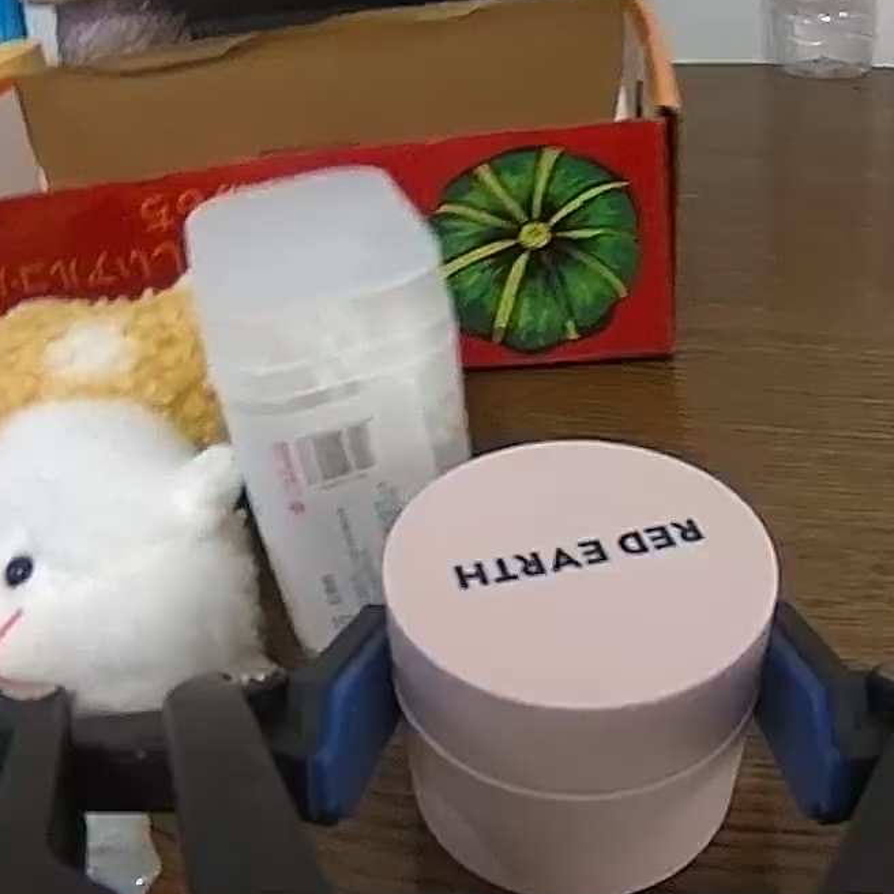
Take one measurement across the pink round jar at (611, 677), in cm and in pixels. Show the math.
Actual size: about 4.4 cm
Endpoints: (390, 632), (751, 707)
Size in pixels = sqrt((751 - 390)^2 + (707 - 632)^2) = 369 px
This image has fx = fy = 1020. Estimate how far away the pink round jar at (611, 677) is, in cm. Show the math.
Distance from the camera = focal length * actual size / size in pixels = 1020 * 4.4 / 369 = 12.2 cm
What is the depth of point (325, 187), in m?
0.19
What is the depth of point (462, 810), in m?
0.12
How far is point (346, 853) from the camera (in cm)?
15.7
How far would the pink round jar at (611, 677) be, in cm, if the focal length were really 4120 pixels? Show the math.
Distance from the camera = focal length * actual size / size in pixels = 4120 * 4.4 / 369 = 49.1 cm
